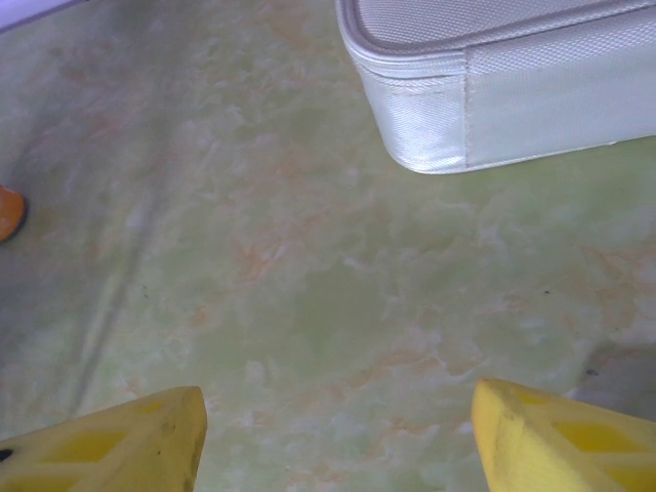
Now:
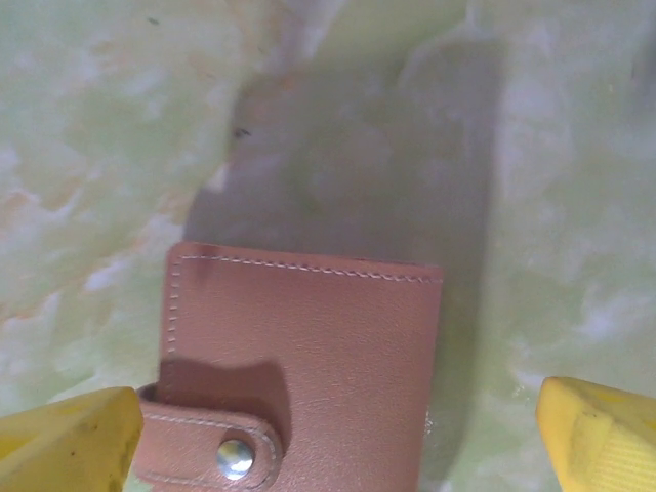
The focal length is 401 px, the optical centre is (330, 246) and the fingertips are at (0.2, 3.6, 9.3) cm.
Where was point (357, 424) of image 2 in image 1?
out of view
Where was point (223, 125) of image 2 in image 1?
[580, 364]
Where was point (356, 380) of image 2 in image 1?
out of view
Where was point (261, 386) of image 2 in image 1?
out of view
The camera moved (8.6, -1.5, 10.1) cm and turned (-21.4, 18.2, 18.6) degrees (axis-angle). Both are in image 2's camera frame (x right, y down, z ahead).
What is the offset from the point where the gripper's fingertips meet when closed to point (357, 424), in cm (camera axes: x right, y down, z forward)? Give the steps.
In image 1: out of view, so can't triangulate
Estimated depth ≈ 10.3 cm
Right of the camera = (x - centre x) × depth / focal length = (357 - 330) × 10.3 / 401 = 0.7 cm
Down from the camera = (y - centre y) × depth / focal length = (424 - 246) × 10.3 / 401 = 4.6 cm
From the fingertips = (right, down, depth) - fingertips = (0.7, 4.6, 10.3) - (0.2, 3.6, 9.3) = (0.5, 1.0, 1.0) cm
Between the fingers? maybe
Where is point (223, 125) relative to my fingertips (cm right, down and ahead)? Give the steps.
In image 1: (580, 364)
Lens distortion: small
Without the rotation = (580, 364) rotated by (21.4, -18.2, -18.6) degrees = (426, 152)
Disparity in x = 426 - 223 = 203 px
Pixels from centre = 426 - 330 = 96 px
Depth = (focal length × move right - pixels from centre × move ahead) / disparity = (401 × 8.6 - 96 × 10.1) / 203 = (3448.6 - 969.6) / 203 = 2479 / 203 = 12.2 cm
Right of the camera = (x - centre x) × depth / focal length = (223 - 330) × 12.2 / 401 = -3.3 cm
Down from the camera = (y - centre y) × depth / focal length = (125 - 246) × 12.2 / 401 = -3.7 cm
From the fingertips = (right, down, depth) - fingertips = (-3.3, -3.7, 12.2) - (0.2, 3.6, 9.3) = (-3.5, -7.3, 2.9) cm
Between the fingers? no
